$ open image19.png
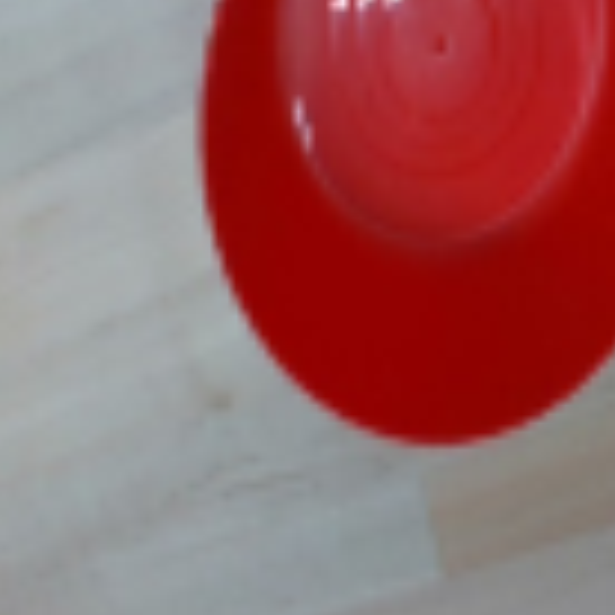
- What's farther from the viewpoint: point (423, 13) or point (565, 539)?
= point (565, 539)
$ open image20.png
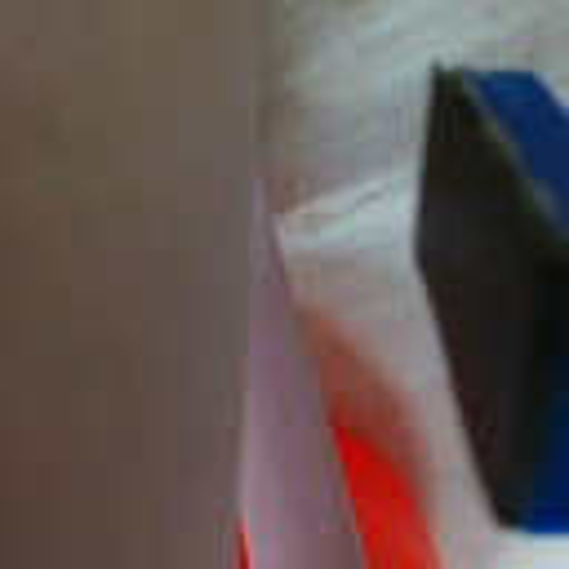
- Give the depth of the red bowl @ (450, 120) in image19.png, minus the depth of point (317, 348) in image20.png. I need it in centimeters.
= 17.3
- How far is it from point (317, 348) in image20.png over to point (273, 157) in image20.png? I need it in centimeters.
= 3.4
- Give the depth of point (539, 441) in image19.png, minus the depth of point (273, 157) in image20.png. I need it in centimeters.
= 23.0
